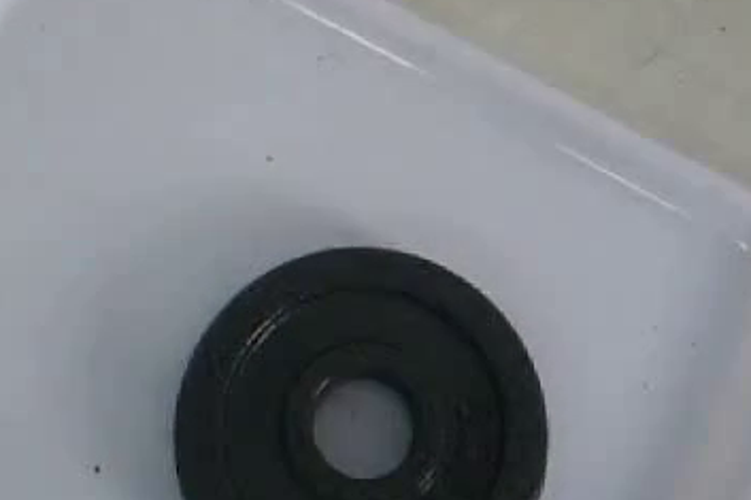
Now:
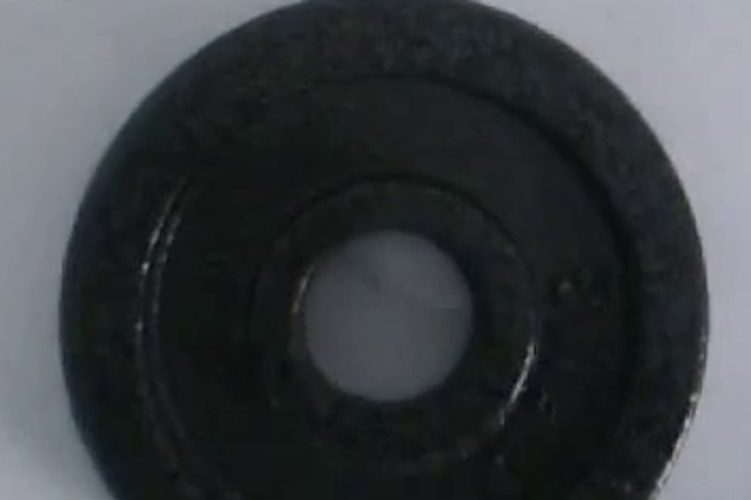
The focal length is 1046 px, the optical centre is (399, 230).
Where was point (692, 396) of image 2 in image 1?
[540, 477]
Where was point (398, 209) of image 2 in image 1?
[370, 360]
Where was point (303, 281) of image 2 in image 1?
[314, 400]
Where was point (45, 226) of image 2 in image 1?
[167, 372]
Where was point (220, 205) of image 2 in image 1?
[271, 353]
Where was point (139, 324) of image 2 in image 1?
[221, 413]
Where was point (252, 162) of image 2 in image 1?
[290, 330]
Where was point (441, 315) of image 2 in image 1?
[393, 429]
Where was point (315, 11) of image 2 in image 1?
[329, 255]
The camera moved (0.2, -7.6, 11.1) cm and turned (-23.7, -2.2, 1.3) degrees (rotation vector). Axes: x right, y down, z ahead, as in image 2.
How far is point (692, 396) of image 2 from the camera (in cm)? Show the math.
Match in image 1: (540, 477)
Lens distortion: small
Without the rotation = (540, 477) rotated by (23.7, 2.2, -1.3) degrees = (581, 34)
Disparity in y = 34 - 396 = -362 px
Pixels from centre = 34 - 230 = -196 px
Depth = (focal length * move down - pixels from centre * move ahead) / disparity = (1046 * (-7.6) - (-196) * 11.1) / (-362) = (-7949.6 - (-2175.6)) / (-362) = -5774 / (-362) = 16.0 cm
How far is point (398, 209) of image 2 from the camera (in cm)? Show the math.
Match in image 1: (370, 360)
Lens distortion: small
Without the rotation = (370, 360) rotated by (23.7, 2.2, -1.3) degrees = (408, -82)
Disparity in y = -82 - 209 = -291 px
Pixels from centre = -82 - 230 = -312 px
Depth = (focal length * move down - pixels from centre * move ahead) / disparity = (1046 * (-7.6) - (-312) * 11.1) / (-291) = (-7949.6 - (-3463.2)) / (-291) = -4486.4 / (-291) = 15.4 cm
